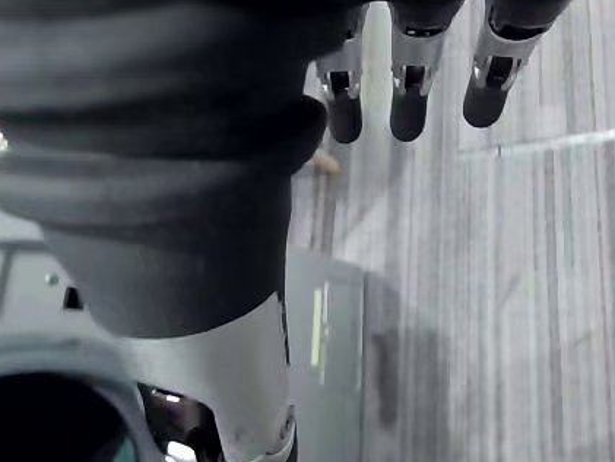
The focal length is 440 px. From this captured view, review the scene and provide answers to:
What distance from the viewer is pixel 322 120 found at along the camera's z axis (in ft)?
0.206

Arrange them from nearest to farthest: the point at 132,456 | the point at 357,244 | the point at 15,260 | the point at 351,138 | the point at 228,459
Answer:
the point at 228,459 → the point at 351,138 → the point at 15,260 → the point at 132,456 → the point at 357,244

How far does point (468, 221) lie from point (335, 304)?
0.236 meters

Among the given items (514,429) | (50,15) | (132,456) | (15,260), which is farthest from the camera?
(514,429)

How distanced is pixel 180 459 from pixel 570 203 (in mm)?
634

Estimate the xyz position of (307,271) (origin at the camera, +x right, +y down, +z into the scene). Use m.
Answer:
(0.001, 0.053, 0.588)

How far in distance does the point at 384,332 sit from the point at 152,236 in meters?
0.662

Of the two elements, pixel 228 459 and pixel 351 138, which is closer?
pixel 228 459

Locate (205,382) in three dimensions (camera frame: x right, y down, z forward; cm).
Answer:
(-1.4, 2.1, 6.4)

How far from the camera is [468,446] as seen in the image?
57.3 centimetres

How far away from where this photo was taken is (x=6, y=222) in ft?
1.007

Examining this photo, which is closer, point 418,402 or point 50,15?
point 50,15

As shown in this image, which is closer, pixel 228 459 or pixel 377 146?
pixel 228 459

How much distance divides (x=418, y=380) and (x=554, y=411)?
184 millimetres

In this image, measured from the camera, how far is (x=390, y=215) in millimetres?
725

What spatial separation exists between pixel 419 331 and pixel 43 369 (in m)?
0.482

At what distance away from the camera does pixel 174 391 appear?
0.209 ft

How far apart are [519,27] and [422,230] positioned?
593 millimetres

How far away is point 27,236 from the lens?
0.316 meters

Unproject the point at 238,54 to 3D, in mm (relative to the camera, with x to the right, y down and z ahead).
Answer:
(-7, -19, 48)

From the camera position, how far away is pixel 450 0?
7.2 cm

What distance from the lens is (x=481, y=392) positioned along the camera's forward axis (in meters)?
0.579

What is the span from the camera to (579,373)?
51.8cm
